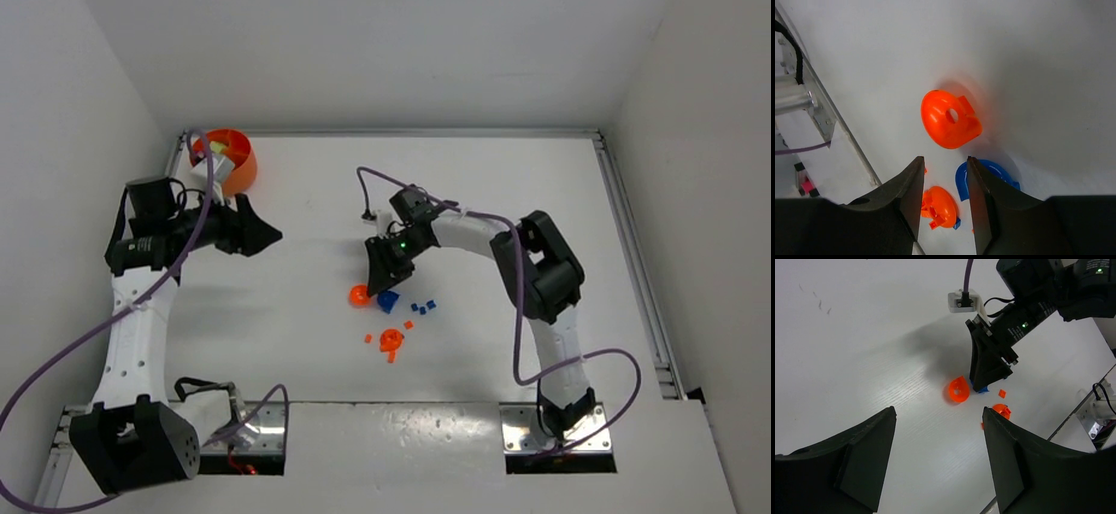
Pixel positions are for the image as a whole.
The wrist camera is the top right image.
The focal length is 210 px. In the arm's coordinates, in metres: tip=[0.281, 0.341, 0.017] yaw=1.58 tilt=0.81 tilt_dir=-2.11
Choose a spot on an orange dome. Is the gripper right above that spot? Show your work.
Orange dome: at (950, 125)
Going straight down, the gripper lands at: (972, 143)
Offset right in the image ≈ -0.014 m
Offset up in the image ≈ 0.015 m
Image right, in the arm's axes = (cos(yaw), sin(yaw)) = (cos(1.58), sin(1.58)) = (-0.009, 1.000)
Image up, in the arm's axes = (-sin(yaw), cos(yaw)) = (-1.000, -0.009)
Move = offset right × image right + offset up × image up = -0.014 × (-0.009, 1.000) + 0.015 × (-1.000, -0.009) = (-0.015, -0.014) m
Goal = tip + move = (0.281, 0.341) + (-0.015, -0.014) = (0.266, 0.327) m
Distance to move = √((-0.015)² + (-0.014)²) = 0.021 m
Lined up (within 0.02 m)? 0.021 ≥ 0.02, so no
